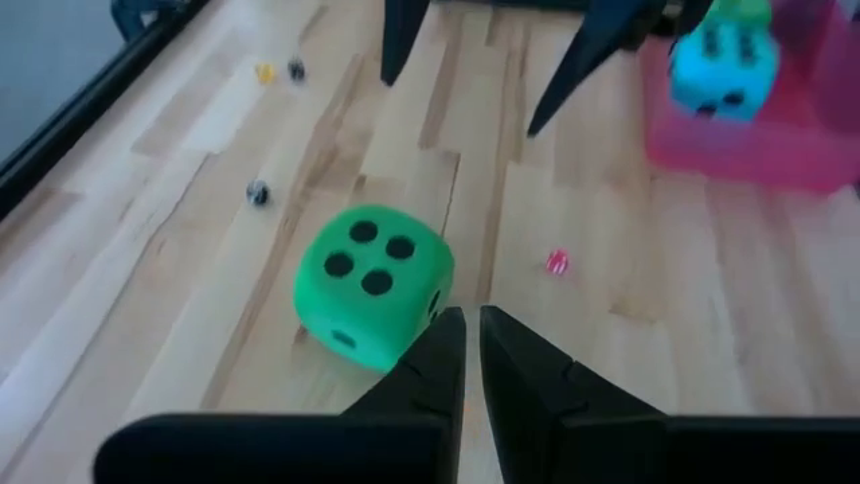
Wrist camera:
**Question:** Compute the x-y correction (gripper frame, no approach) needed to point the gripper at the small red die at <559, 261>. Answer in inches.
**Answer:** It's 3 inches right and 3 inches down in the gripper's frame.

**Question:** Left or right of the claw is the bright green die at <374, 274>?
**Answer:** Should be left.

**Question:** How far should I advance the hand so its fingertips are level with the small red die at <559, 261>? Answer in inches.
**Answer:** Something like 8 inches.

